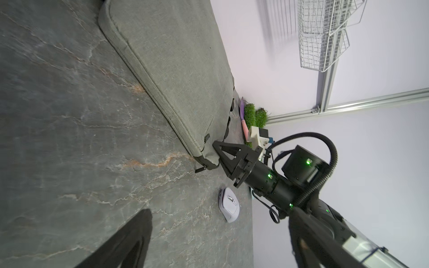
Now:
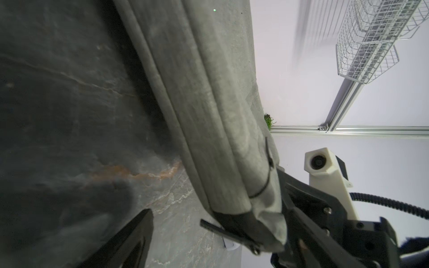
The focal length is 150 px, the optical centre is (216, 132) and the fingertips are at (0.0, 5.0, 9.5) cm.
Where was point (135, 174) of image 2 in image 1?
[143, 164]
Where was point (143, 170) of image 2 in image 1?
[147, 162]
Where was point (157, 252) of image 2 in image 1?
[163, 206]
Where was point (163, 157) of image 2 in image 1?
[158, 155]
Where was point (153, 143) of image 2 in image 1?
[151, 147]
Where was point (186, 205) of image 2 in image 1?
[180, 183]
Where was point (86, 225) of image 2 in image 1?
[125, 185]
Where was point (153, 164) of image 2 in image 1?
[152, 158]
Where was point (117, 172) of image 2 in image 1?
[134, 163]
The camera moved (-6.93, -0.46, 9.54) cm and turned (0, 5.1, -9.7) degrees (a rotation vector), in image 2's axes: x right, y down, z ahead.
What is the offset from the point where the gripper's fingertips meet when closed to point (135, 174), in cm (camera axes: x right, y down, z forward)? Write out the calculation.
Match in image 1: (143, 164)
Lens distortion: small
Corrected for the turn = (143, 164) rotated by (0, -5.1, 9.7) degrees = (121, 151)
Shift in y = 151 − 174 = -23 px
Pixels from centre = 151 − 132 = 19 px
Depth = (focal length × move down − pixels from centre × move ahead) ÷ shift = (150 × (-0.46) − 19 × 9.54) ÷ (-23) = (-69 − 181.26) ÷ (-23) = -250.26 ÷ (-23) = 10.9 cm
Right of the camera ≈ -5.9 cm
Down from the camera ≈ 2.9 cm
Offset = (right, down, depth) − fingertips = (-5.9, 2.9, 10.9) − (0.0, 5.0, 9.5) = (-5.9, -2.1, 1.4) cm
Would closing now pinch that exact spot? no
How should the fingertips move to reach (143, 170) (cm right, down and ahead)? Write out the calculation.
Match in image 1: (147, 162)
Lens distortion: small, but non-square pixels can throw off triangulation
Estimated depth ≈ 11.1 cm
Right of the camera ≈ -5.4 cm
Down from the camera ≈ 2.6 cm
Offset = (right, down, depth) − fingertips = (-5.4, 2.6, 11.1) − (0.0, 5.0, 9.5) = (-5.4, -2.4, 1.6) cm
Would closing now pinch that exact spot? no
